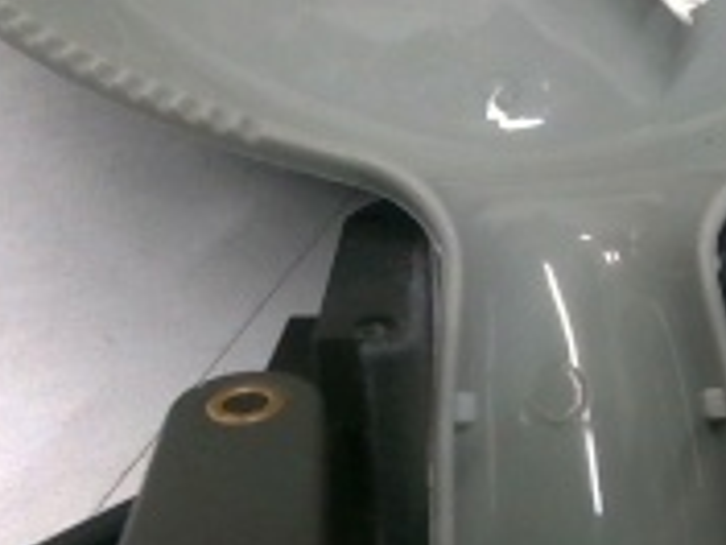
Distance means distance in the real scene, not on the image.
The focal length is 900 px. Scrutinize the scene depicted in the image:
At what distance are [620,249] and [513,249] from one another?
0.039 feet

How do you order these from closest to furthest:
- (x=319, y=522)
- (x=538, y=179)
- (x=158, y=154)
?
(x=319, y=522), (x=538, y=179), (x=158, y=154)

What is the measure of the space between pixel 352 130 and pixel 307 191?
1.0 centimetres

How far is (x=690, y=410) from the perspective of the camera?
0.273ft

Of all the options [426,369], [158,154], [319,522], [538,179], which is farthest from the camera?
[158,154]

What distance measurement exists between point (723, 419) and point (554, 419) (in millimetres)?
16

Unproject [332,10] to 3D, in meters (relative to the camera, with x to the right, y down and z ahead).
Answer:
(-0.004, -0.037, 0.133)

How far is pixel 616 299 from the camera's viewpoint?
92 millimetres

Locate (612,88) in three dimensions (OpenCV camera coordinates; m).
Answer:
(0.036, -0.027, 0.129)

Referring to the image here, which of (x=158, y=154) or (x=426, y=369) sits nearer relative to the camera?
(x=426, y=369)

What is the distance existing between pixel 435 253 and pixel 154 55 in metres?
0.048

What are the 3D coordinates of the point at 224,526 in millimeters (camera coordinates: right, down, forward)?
(-10, 18, 65)

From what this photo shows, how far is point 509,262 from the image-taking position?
9.7 cm

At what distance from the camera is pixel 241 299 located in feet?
0.410

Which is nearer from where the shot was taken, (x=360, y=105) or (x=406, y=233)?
(x=406, y=233)

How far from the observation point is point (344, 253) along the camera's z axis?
0.101 m

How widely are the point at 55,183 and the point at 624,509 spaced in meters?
0.089

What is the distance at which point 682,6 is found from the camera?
132mm

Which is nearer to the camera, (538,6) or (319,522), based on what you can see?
(319,522)

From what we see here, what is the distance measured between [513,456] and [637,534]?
1.4 cm

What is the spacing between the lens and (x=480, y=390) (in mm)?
89

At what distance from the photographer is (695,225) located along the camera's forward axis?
0.096m

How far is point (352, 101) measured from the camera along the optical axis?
127 mm
